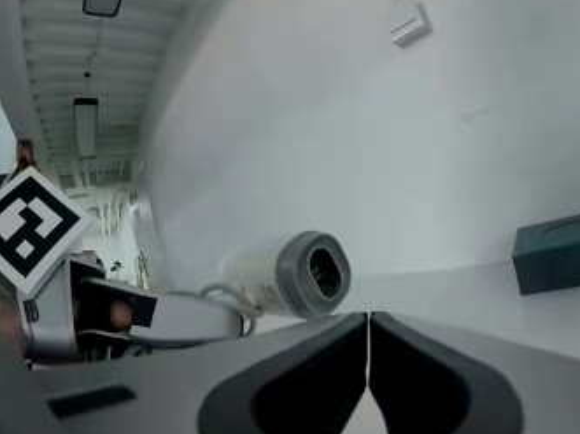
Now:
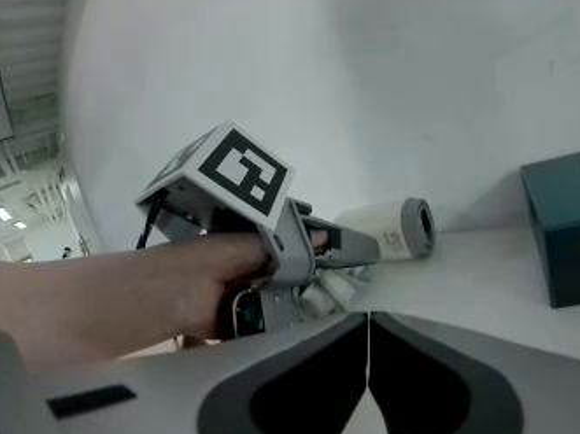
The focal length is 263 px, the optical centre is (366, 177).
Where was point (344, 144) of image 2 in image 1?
[415, 208]
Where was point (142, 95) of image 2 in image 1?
[254, 153]
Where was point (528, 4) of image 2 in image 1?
[522, 137]
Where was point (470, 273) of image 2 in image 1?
[484, 284]
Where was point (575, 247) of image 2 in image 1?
[525, 263]
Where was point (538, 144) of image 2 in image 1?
[527, 214]
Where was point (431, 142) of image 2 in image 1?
[467, 211]
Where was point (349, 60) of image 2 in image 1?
[421, 160]
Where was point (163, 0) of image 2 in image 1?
[282, 91]
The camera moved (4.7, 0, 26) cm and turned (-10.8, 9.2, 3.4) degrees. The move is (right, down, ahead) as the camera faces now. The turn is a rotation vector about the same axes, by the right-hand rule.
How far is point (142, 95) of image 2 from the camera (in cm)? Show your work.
Same point in image 1: (254, 153)
Lens distortion: too large to triangulate
Depth by eye ≈ 61.8 cm
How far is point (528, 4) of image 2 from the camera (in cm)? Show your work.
Same point in image 1: (522, 137)
Lens distortion: too large to triangulate
Depth by eye ≈ 22.4 cm
